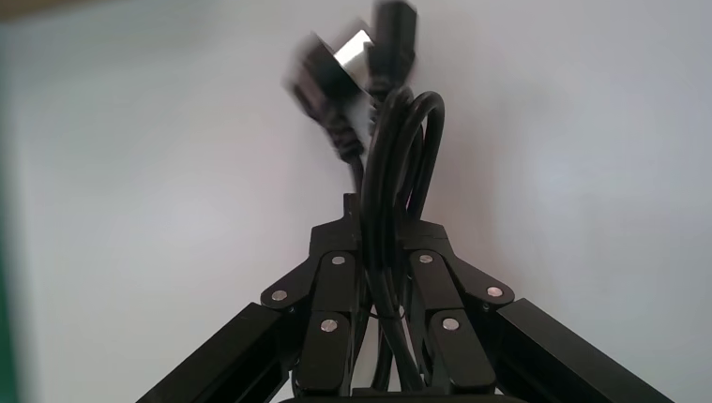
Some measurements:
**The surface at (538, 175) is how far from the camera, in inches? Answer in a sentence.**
The surface at (538, 175) sits 14.6 in from the camera.

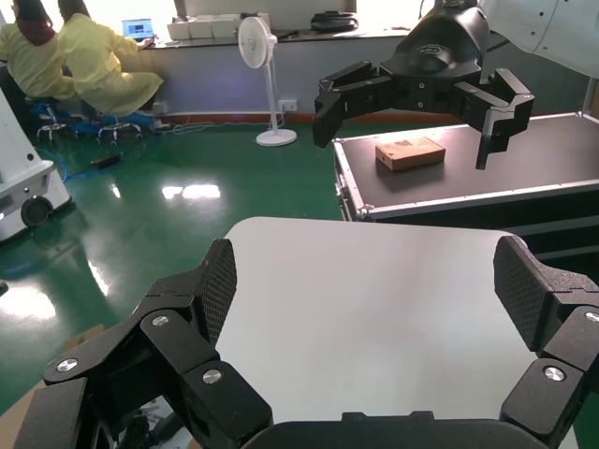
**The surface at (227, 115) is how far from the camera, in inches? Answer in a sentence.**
The surface at (227, 115) sits 160.3 in from the camera.

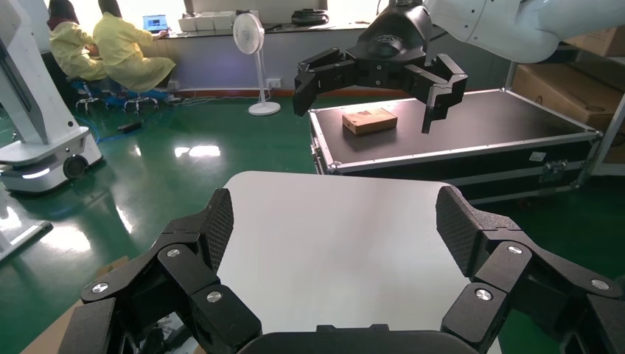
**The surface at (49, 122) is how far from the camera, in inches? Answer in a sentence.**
The surface at (49, 122) sits 88.9 in from the camera.

